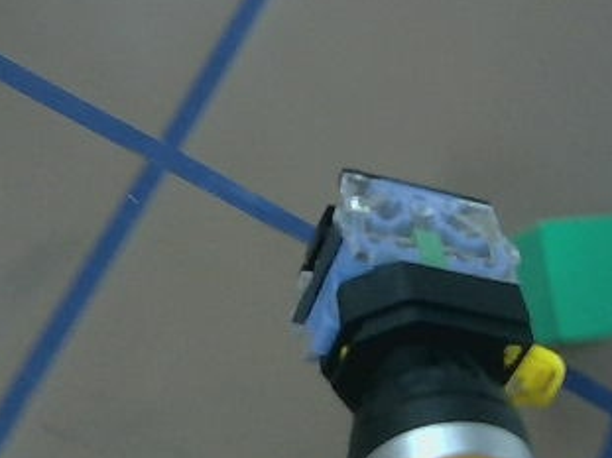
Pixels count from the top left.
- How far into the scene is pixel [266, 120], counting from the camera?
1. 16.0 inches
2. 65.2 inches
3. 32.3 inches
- 1
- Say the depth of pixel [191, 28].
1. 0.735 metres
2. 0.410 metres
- 2
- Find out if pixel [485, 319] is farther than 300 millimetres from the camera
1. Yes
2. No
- 2
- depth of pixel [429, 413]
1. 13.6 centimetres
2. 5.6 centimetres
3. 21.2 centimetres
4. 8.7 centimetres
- 1
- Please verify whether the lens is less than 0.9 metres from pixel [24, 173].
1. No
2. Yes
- 2
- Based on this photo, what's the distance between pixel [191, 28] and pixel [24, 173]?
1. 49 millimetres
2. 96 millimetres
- 2
